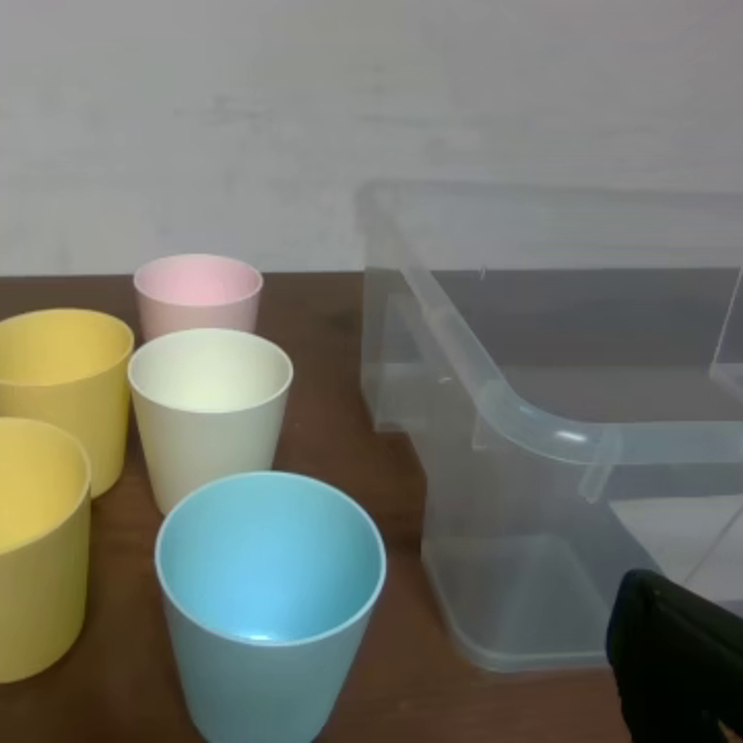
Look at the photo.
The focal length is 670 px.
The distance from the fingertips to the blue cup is 18 centimeters.
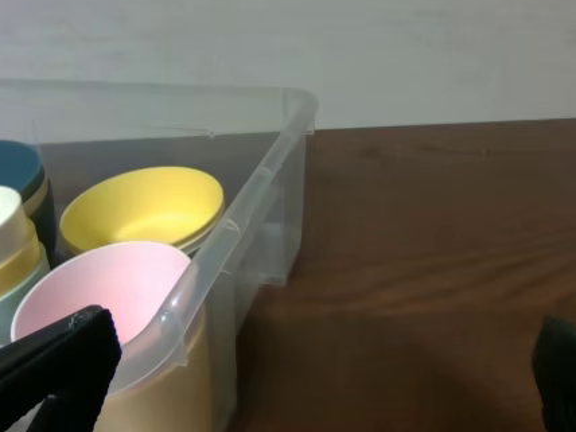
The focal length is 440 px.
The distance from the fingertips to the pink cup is 15 centimeters.
